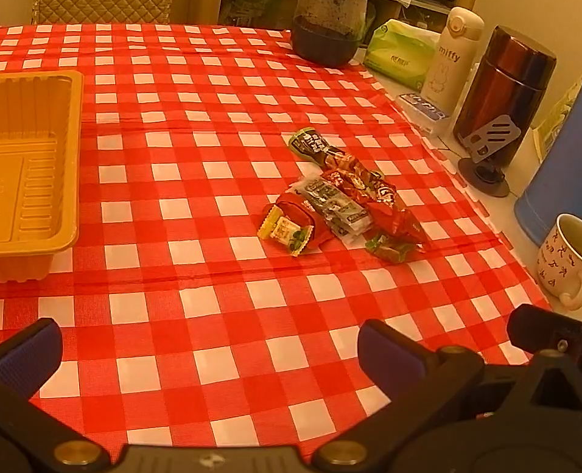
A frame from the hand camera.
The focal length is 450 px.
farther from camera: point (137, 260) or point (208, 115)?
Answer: point (208, 115)
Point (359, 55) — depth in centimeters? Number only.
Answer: 87.4
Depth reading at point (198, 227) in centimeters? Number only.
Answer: 40.8
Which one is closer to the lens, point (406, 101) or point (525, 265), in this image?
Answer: point (525, 265)
